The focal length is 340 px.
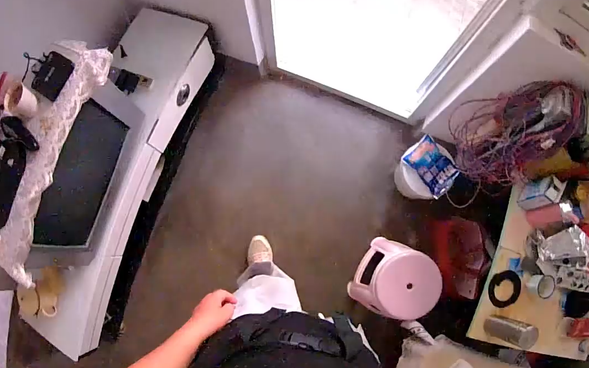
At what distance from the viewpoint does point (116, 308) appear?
121.9cm

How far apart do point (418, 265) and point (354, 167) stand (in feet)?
1.712

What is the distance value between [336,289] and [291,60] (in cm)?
103.7

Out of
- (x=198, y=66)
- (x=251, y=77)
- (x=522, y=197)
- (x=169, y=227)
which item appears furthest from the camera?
(x=251, y=77)

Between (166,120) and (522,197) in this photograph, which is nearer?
(522,197)

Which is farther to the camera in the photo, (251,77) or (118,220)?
(251,77)

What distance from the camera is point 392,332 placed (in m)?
1.190

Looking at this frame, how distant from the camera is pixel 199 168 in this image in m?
1.413

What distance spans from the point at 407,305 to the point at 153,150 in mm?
1037

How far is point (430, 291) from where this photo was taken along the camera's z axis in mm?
1084

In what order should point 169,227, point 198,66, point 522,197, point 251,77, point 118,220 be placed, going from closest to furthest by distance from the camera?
point 522,197, point 118,220, point 198,66, point 169,227, point 251,77

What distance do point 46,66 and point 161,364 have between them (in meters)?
0.703

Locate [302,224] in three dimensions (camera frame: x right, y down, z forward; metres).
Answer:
(0.031, 0.169, 1.411)

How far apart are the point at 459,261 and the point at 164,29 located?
4.811 feet

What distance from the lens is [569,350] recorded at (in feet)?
2.599

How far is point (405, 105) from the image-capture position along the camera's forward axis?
1404mm

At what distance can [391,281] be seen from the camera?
1.096m

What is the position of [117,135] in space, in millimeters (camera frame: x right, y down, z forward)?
(-543, -139, 932)

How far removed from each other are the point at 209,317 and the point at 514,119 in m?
0.909

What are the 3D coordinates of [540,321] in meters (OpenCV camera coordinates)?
(0.767, 0.464, 0.821)

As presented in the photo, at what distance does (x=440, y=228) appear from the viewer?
1.245m

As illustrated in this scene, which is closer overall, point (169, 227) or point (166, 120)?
point (166, 120)

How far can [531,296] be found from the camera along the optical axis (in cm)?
83.9
